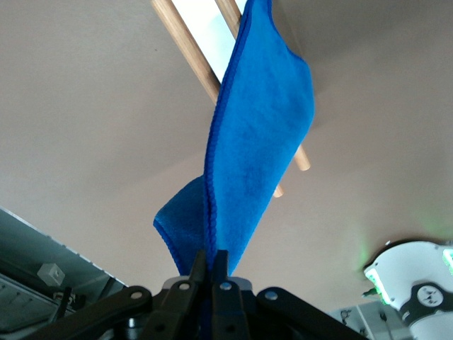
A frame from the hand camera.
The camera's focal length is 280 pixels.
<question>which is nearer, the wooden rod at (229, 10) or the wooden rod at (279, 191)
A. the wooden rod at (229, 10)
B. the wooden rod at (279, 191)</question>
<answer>A. the wooden rod at (229, 10)</answer>
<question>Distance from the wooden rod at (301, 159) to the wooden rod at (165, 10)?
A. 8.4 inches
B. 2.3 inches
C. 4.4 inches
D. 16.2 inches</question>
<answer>A. 8.4 inches</answer>
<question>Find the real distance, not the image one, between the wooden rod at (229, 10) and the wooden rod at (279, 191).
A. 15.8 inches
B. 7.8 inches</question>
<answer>B. 7.8 inches</answer>
